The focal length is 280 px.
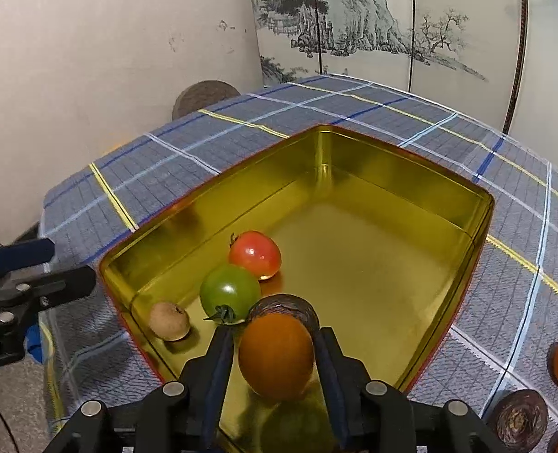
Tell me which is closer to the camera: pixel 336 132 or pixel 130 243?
pixel 130 243

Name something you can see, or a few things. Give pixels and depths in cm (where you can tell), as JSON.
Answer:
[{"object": "dark wrinkled fruit", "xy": [286, 306]}, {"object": "gold tin", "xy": [389, 190], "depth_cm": 24.9}]

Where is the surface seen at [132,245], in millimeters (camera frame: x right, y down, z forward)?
(-96, 10, 168)

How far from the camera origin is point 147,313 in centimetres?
17.3

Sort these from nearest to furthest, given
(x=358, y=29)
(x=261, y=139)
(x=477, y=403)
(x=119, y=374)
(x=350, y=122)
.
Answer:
(x=477, y=403)
(x=119, y=374)
(x=261, y=139)
(x=350, y=122)
(x=358, y=29)

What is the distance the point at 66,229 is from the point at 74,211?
0.036 meters

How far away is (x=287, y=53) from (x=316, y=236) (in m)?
1.521

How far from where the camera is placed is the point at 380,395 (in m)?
0.066

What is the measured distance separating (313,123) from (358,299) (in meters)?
0.287

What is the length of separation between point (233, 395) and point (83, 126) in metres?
1.597

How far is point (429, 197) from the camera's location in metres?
0.219

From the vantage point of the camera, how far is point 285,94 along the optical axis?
50.5 cm

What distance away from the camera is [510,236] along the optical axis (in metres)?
0.202

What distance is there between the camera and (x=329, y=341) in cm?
9.6

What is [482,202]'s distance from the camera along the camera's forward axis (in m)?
0.176

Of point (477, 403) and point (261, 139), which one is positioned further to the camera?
point (261, 139)

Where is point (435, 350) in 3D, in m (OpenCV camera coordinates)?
(0.066, 0.050, 0.096)

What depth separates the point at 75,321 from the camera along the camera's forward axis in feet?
0.555
